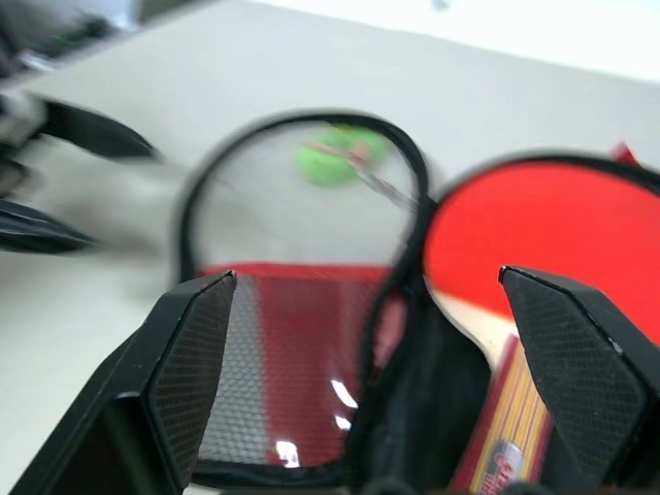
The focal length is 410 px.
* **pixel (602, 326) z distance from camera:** 0.070 m.
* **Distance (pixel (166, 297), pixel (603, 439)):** 0.082 m.
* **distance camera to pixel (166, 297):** 0.080 m.
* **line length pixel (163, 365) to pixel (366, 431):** 0.149 m.
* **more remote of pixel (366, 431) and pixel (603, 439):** Pixel (366, 431).
